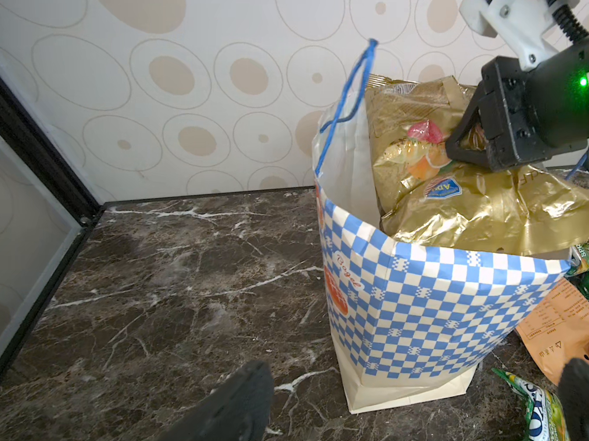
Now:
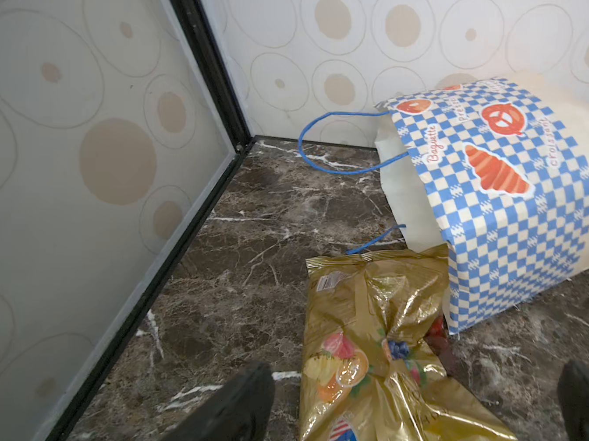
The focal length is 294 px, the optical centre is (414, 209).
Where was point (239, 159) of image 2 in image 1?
[85, 233]
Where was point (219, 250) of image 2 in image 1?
[67, 340]
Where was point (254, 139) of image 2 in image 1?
[103, 208]
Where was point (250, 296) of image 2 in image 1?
[114, 378]
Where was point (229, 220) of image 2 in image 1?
[78, 303]
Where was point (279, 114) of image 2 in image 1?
[130, 176]
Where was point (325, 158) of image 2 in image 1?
[193, 211]
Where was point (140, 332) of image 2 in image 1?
out of view
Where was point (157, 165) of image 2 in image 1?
out of view
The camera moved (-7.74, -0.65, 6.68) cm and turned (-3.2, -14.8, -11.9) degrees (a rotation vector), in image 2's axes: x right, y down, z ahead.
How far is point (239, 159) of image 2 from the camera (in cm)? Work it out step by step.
In image 1: (85, 233)
Lens distortion: small
Without the rotation = (85, 233) rotated by (3.2, 14.8, 11.9) degrees = (222, 166)
Parallax in x = 222 - 239 = -17 px
Pixels from centre = 222 - 414 = -192 px
Depth = (focal length × move right - pixels from centre × move ahead) / parallax = (294 × (-7.74) - (-192) × 6.68) / (-17) = (-2275.56 - (-1282.56)) / (-17) = -993 / (-17) = 58.4 cm
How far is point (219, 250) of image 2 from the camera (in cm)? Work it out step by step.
In image 1: (67, 340)
Lens distortion: small, but non-square pixels can throw off triangulation
Depth by eye ≈ 42.7 cm
